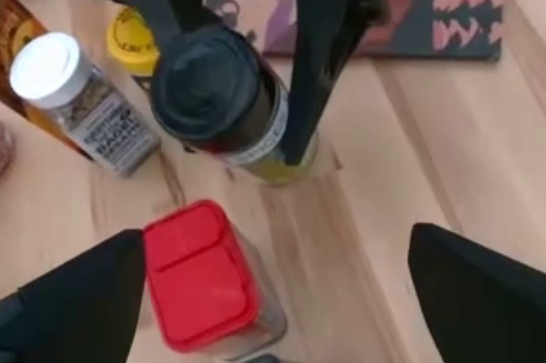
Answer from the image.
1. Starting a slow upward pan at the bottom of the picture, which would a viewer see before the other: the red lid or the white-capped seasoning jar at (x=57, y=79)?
the red lid
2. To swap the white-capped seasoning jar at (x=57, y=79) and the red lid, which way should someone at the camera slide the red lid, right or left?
left
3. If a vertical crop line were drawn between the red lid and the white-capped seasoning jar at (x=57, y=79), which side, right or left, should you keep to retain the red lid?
right
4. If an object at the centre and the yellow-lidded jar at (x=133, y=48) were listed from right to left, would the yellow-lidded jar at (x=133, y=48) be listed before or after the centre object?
after
